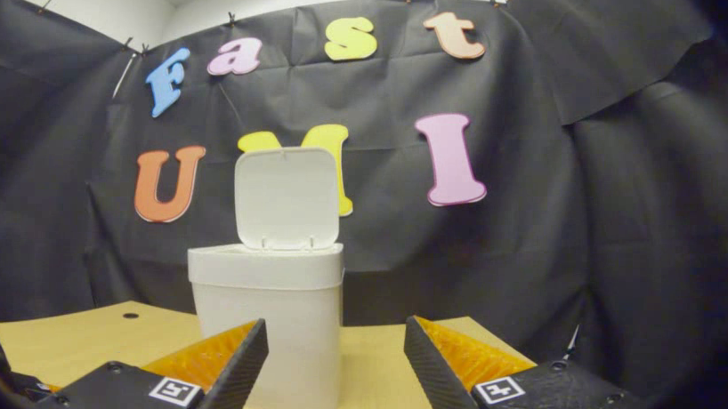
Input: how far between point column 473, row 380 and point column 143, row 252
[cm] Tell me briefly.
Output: Straight-line distance, point column 473, row 380 to point column 143, row 252: 109.6 cm.
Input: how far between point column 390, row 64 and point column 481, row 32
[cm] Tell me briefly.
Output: Straight-line distance, point column 390, row 64 to point column 481, row 32: 40.5 cm.
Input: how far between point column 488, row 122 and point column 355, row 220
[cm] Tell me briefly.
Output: Straight-line distance, point column 488, row 122 to point column 355, row 220: 51.7 cm.
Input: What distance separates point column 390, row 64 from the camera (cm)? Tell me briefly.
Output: The depth of point column 390, row 64 is 87.2 cm.
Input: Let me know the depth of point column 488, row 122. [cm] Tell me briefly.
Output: Along the camera's viewing axis, point column 488, row 122 is 76.3 cm out.
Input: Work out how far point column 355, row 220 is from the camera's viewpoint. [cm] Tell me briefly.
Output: Looking through the camera, point column 355, row 220 is about 79.7 cm away.
